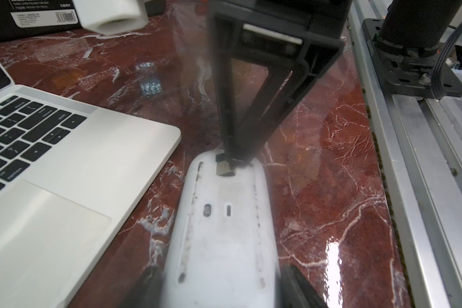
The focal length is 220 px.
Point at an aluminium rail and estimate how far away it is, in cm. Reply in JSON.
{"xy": [445, 194], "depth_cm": 14.7}
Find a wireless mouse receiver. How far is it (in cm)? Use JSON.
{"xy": [225, 168], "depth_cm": 13.6}
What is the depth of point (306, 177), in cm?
16.1
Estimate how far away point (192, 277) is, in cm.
8.8
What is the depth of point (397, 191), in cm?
15.0
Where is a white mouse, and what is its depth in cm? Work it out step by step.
Pixel: (221, 227)
Endpoints: (169, 246), (276, 246)
Apparent size = 276 - 169 = 107 px
Real size ≈ 5.0 cm
Depth = focal length × real size / apparent size = 220 × 5.0 / 107 = 10.3 cm
